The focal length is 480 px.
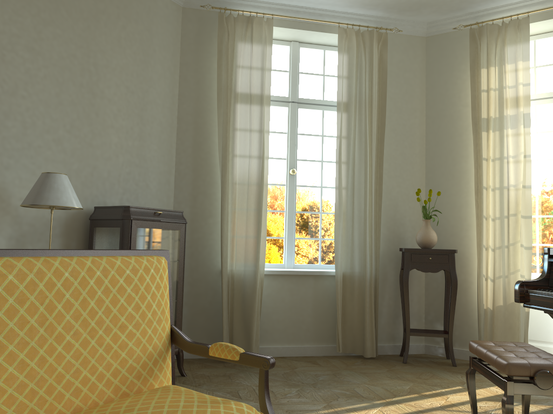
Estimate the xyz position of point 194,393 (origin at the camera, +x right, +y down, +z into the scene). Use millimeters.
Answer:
(-301, 687, 1763)

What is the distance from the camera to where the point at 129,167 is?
426cm

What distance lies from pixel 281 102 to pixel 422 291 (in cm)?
259

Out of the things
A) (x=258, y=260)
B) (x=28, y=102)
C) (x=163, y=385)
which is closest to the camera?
(x=163, y=385)

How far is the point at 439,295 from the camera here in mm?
5072

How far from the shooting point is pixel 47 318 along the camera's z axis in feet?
5.17

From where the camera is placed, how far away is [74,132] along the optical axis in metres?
3.81

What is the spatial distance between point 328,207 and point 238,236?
1.21 metres

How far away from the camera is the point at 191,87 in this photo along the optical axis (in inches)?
189

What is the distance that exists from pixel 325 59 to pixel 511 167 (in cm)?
230

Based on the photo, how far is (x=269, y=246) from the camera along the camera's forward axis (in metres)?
5.18

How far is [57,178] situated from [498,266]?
3938 millimetres

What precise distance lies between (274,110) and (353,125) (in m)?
0.91

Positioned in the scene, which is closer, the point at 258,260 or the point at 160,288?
the point at 160,288

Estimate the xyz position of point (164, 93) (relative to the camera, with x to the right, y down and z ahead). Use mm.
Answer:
(-1081, -1097, 4621)

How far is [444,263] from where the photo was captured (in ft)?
15.4

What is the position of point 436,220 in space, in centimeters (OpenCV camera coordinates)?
(172, 15, 515)

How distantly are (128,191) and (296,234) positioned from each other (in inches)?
74.4

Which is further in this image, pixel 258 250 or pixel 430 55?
pixel 430 55

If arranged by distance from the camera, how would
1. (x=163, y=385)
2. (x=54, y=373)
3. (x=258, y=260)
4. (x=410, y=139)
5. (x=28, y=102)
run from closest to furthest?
(x=54, y=373) → (x=163, y=385) → (x=28, y=102) → (x=258, y=260) → (x=410, y=139)

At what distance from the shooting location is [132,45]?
4.31m

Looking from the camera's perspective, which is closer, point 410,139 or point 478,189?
point 478,189

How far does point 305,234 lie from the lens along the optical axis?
5267 mm
